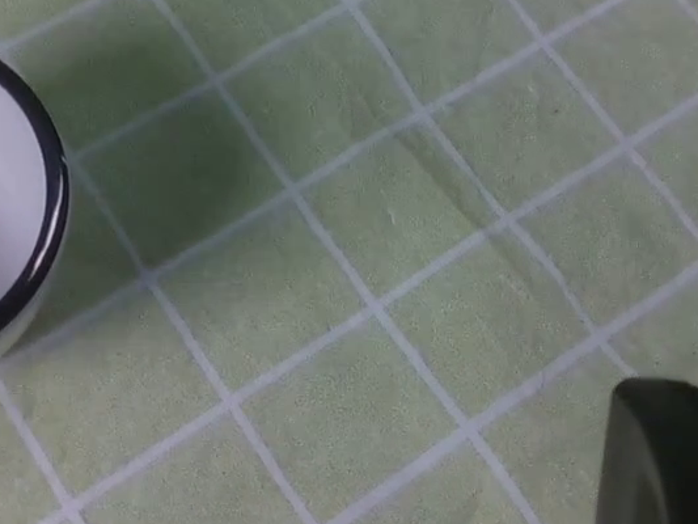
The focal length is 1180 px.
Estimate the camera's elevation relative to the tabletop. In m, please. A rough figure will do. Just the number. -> 0.31
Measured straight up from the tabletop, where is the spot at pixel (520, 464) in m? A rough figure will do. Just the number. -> 0.00
